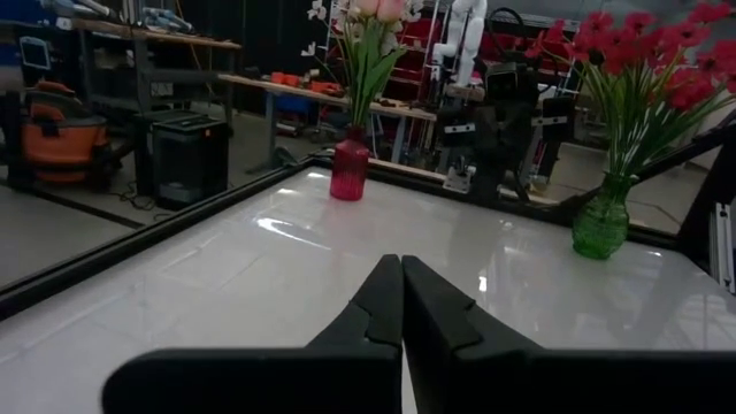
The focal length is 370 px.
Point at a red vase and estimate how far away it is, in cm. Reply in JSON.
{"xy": [351, 151], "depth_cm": 62.2}
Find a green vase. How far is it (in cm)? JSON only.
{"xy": [602, 222], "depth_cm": 55.5}
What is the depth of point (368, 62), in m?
0.545
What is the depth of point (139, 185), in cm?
244.0
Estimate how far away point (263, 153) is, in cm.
383.2
